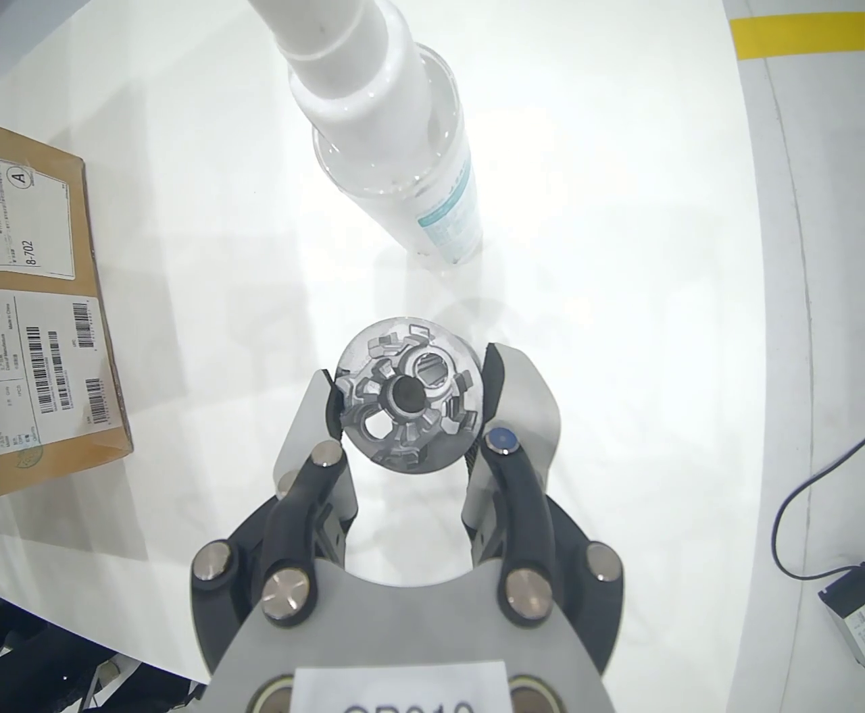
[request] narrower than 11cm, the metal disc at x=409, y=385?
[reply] Yes.
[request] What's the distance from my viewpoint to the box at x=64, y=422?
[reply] 20.7cm.
